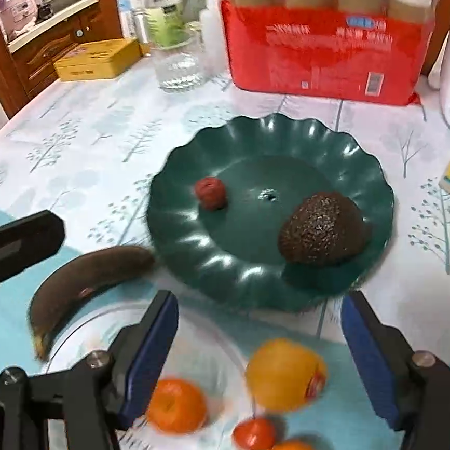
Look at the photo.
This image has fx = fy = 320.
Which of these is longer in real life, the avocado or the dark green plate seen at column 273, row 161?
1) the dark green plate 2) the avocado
1)
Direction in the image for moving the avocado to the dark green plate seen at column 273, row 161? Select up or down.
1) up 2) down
1)
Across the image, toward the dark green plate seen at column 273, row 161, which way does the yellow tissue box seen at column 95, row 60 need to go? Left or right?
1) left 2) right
2)
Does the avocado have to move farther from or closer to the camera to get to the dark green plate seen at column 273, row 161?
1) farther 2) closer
1)
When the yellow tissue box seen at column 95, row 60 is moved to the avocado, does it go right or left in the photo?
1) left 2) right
2)
